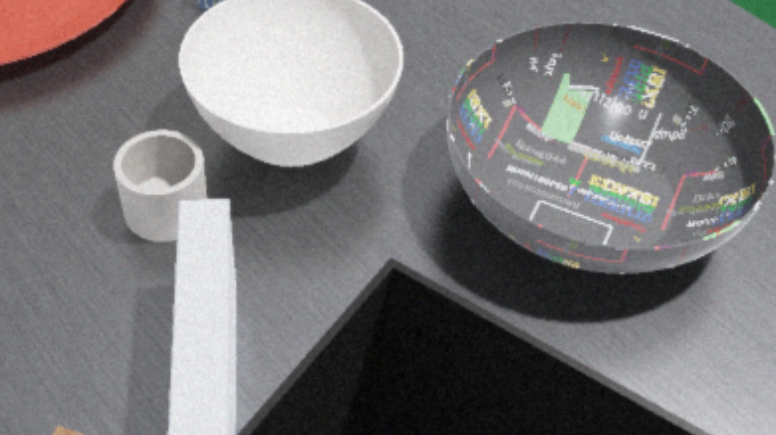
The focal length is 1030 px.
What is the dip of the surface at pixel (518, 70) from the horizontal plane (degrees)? 63
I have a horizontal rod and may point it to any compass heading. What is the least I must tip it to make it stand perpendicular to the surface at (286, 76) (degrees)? 40
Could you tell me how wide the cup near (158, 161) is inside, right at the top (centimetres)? 3.9
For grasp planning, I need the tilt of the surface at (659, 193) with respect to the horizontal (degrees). 0
